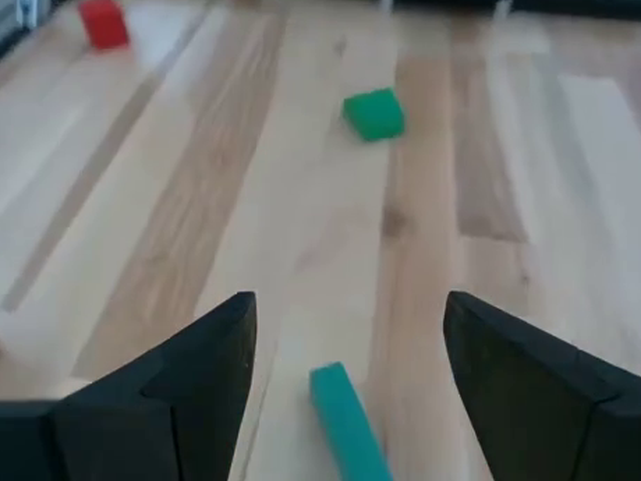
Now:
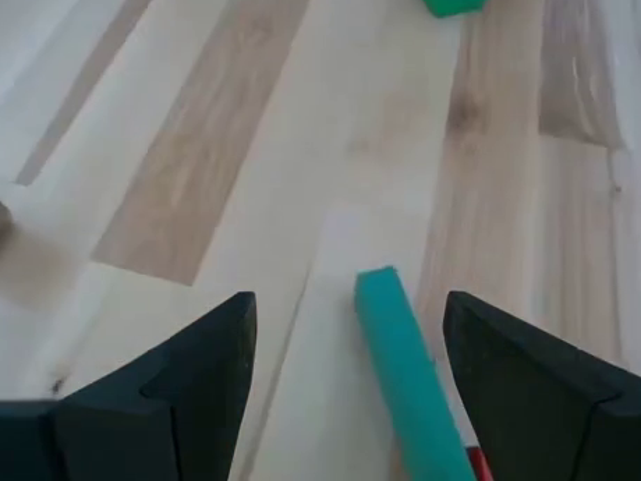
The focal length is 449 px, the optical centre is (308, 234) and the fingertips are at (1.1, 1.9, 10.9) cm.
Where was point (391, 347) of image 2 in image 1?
[342, 435]
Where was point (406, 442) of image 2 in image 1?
out of view
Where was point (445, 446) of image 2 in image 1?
out of view
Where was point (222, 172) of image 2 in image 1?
[188, 288]
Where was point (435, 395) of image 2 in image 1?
[383, 476]
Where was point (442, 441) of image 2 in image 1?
out of view
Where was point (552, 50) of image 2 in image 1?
[463, 168]
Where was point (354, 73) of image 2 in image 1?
[300, 194]
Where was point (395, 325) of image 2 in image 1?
[344, 415]
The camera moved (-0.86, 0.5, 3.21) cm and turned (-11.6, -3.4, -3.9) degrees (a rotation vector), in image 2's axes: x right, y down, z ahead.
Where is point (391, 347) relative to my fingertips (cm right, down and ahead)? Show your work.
In image 1: (342, 435)
Lens distortion: small
Without the rotation = (342, 435) rotated by (11.6, 3.4, 3.9) degrees = (356, 337)
Shift in x = 356 - 391 = -35 px
Pixels from centre = 356 - 308 = 48 px
Depth = (focal length · move right - pixels from centre · move ahead) / shift = (449 · (-0.86) - 48 · 3.21) / (-35) = (-386.14 - 154.08) / (-35) = -540.22 / (-35) = 15.4 cm
Right of the camera = (x - centre x) · depth / focal length = (391 - 308) · 15.4 / 449 = 2.8 cm
Down from the camera = (y - centre y) · depth / focal length = (347 - 234) · 15.4 / 449 = 3.9 cm
Offset = (right, down, depth) - fingertips = (2.8, 3.9, 15.4) - (1.1, 1.9, 10.9) = (1.7, 2.0, 4.5) cm
Between the fingers? no
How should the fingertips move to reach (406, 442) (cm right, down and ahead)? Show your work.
In image 1: out of view, so can't triangulate
Depth by eye ≈ 13.9 cm
Right of the camera = (x - centre x) · depth / focal length = (406 - 308) · 13.9 / 449 = 3.0 cm
Down from the camera = (y - centre y) · depth / focal length = (442 - 234) · 13.9 / 449 = 6.4 cm
Offset = (right, down, depth) - fingertips = (3.0, 6.4, 13.9) - (1.1, 1.9, 10.9) = (1.9, 4.5, 3.0) cm
Between the fingers? no
